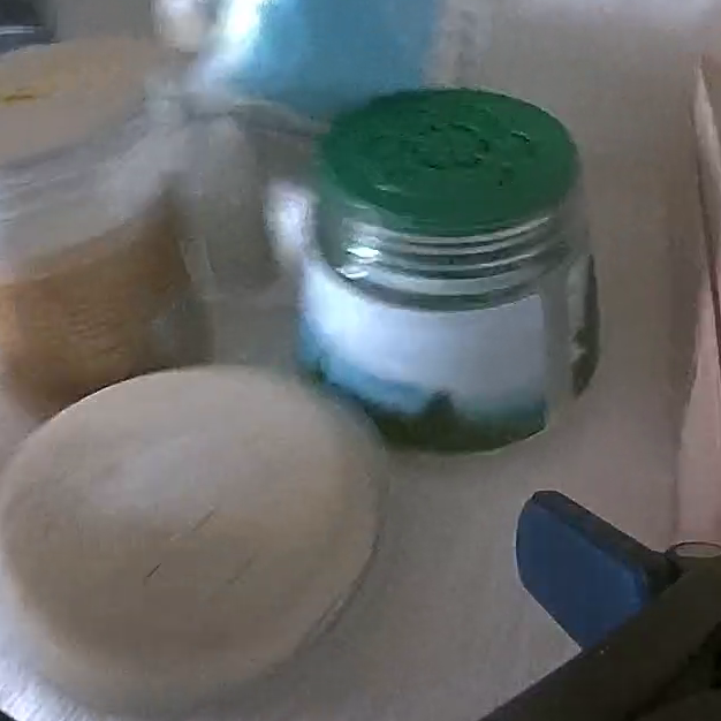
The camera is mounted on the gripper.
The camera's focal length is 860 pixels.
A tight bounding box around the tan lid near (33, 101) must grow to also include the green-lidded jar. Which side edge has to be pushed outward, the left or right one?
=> Right.
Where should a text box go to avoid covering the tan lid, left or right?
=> Right.
